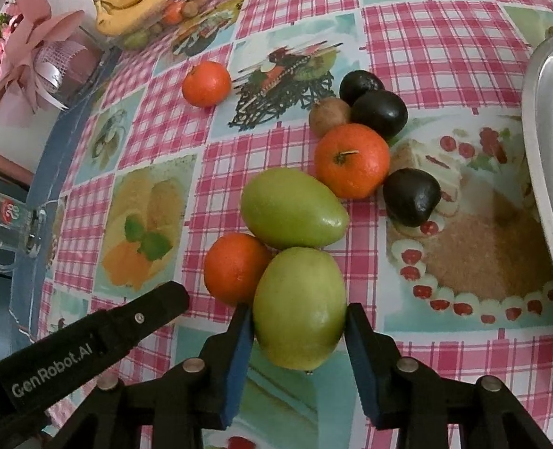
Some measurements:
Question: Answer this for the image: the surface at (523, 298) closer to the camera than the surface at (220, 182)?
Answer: Yes

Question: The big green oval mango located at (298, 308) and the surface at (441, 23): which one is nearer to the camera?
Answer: The big green oval mango located at (298, 308)

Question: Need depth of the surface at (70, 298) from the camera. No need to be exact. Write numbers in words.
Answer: Twenty-five centimetres

